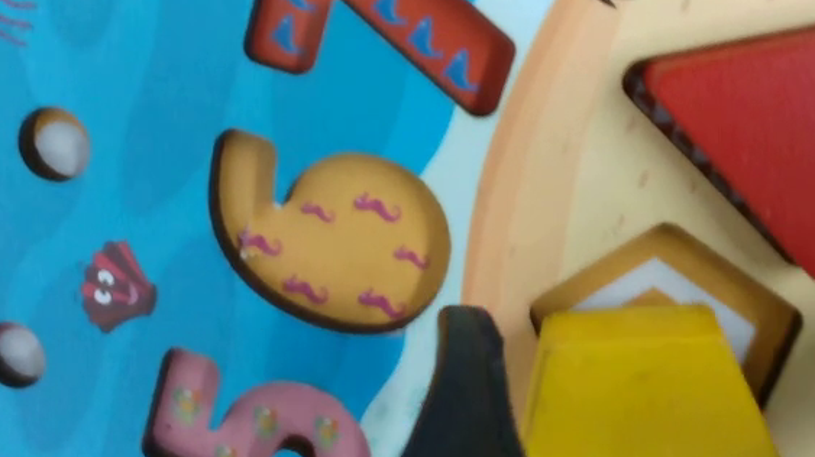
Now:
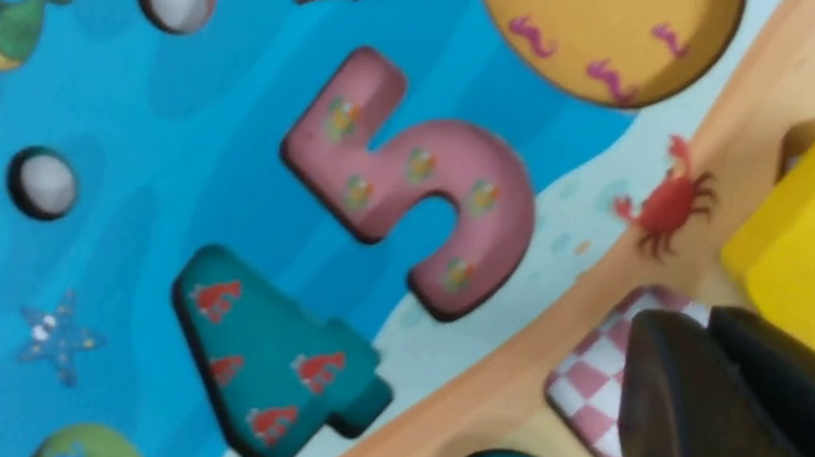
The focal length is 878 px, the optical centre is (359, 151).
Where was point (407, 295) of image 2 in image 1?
out of view
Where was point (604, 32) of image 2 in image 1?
[354, 271]
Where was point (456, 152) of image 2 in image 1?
[284, 404]
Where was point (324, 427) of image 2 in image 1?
out of view
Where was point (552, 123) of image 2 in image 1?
[345, 359]
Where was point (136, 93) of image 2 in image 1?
[18, 441]
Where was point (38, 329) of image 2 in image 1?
out of view
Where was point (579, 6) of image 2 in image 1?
[326, 258]
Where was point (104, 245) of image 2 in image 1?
out of view
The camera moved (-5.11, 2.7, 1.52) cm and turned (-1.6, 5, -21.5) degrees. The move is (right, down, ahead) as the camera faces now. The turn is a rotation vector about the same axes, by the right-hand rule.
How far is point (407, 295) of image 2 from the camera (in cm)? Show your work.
Same point in image 1: out of view, so can't triangulate
Estimated depth: about 13.1 cm
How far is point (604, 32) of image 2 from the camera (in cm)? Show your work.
Same point in image 1: (354, 271)
Lens distortion: small
Corrected for the turn = (354, 271) rotated by (1.6, -5, 21.5) degrees = (240, 223)
Shift in x = 240 - 604 = -364 px
Pixels from centre = 240 - 359 = -119 px
Depth = (focal length * move right - pixels from centre * move ahead) / shift = (878 * (-5.11) - (-119) * 1.52) / (-364) = (-4486.58 - (-180.88)) / (-364) = -4305.7 / (-364) = 11.8 cm
